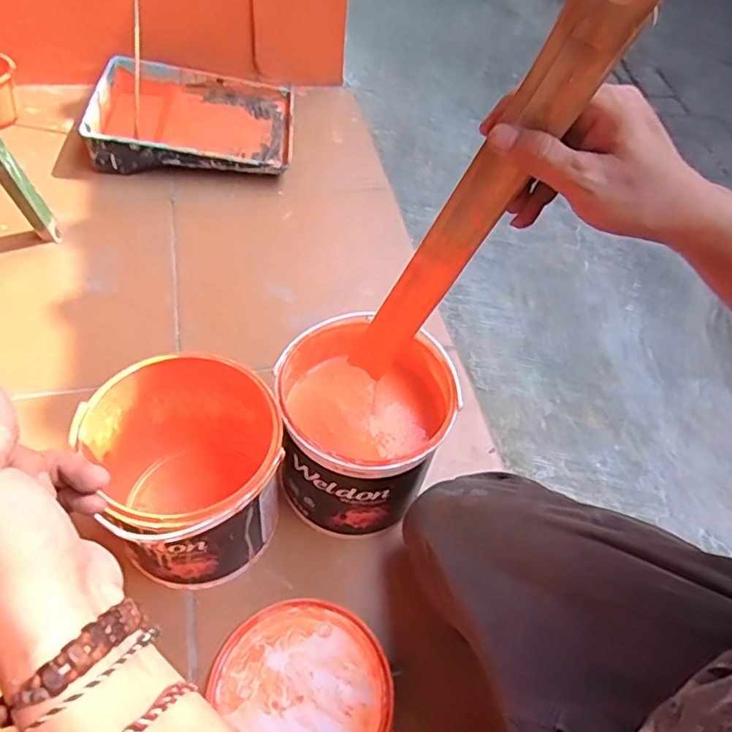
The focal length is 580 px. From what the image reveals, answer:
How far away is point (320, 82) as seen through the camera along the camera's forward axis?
132.6 cm

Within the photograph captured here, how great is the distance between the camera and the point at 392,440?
0.614m

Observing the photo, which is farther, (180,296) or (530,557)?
(180,296)

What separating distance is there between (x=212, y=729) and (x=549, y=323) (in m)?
0.885

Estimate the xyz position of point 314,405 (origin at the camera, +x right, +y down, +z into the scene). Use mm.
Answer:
(-56, 43, 627)

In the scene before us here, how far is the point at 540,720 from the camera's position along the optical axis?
1.229ft

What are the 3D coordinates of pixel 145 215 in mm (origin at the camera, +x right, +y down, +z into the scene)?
(-374, -255, 986)

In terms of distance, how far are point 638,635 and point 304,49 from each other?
1273mm

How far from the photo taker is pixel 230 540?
55.6 cm

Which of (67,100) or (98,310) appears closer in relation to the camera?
(98,310)

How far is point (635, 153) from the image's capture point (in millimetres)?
311

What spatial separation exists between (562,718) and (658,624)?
11.0 centimetres

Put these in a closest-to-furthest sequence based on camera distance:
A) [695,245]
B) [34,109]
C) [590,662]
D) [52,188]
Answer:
1. [695,245]
2. [590,662]
3. [52,188]
4. [34,109]

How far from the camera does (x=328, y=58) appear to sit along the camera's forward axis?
1288mm

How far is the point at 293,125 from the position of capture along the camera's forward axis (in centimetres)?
114.4

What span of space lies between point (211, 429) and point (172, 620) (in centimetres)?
21.2

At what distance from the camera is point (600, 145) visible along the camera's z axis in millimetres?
318

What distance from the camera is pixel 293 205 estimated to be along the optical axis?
1053 mm

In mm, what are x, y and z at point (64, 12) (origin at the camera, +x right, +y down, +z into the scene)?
(-596, -699, 1149)

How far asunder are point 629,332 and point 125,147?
95.7cm

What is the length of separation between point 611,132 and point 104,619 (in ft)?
1.079

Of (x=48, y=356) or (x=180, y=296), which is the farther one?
(x=180, y=296)

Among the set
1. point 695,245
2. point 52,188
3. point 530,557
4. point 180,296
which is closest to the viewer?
point 695,245
